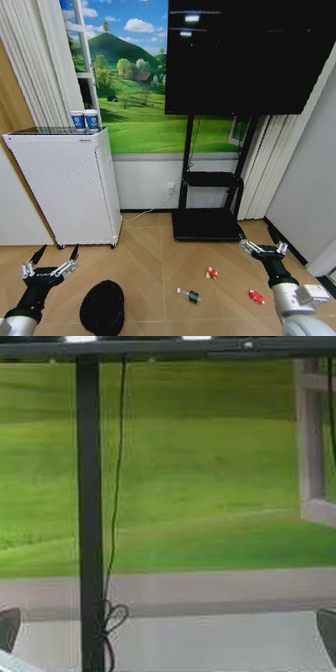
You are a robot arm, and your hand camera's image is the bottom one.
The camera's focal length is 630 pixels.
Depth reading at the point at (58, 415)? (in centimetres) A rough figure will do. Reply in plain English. The range from the camera to the point at (58, 415) is 121 centimeters.
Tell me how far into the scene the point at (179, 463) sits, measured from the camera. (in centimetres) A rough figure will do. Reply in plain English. The range from the camera to the point at (179, 463) is 124 centimeters.
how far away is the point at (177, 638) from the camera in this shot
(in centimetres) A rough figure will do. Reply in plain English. In this image, the depth of the point at (177, 638) is roughly 123 centimeters.
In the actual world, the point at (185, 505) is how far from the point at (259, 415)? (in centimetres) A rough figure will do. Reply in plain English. The Euclidean distance from the point at (185, 505) to the point at (259, 415) measures 23 centimeters.
